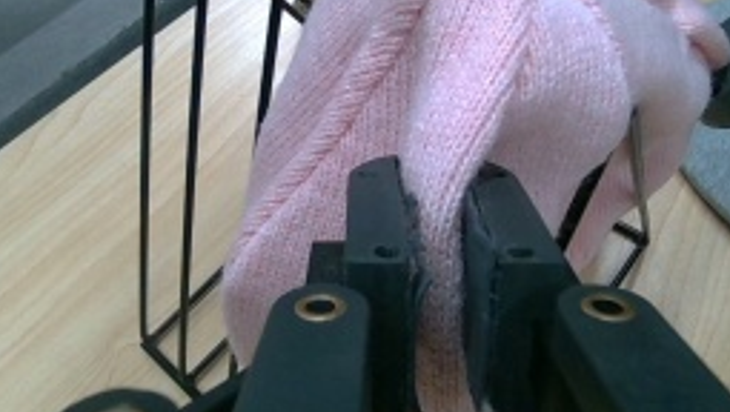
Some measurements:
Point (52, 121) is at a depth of 399 millimetres.
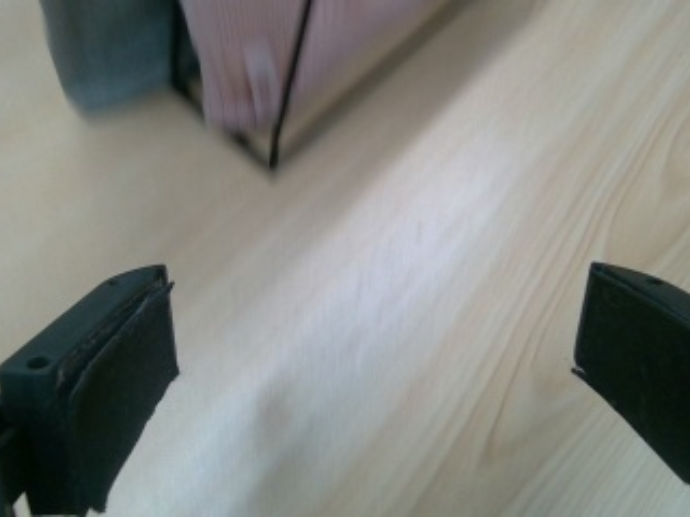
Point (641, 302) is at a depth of 82 millimetres.
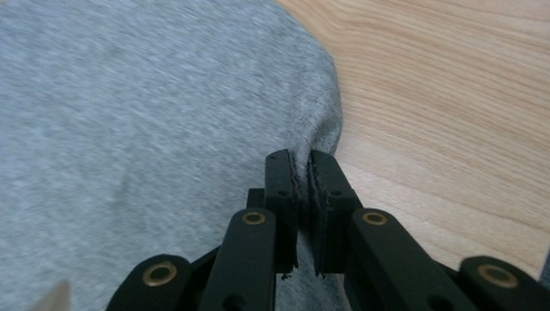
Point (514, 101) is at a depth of 115 millimetres.
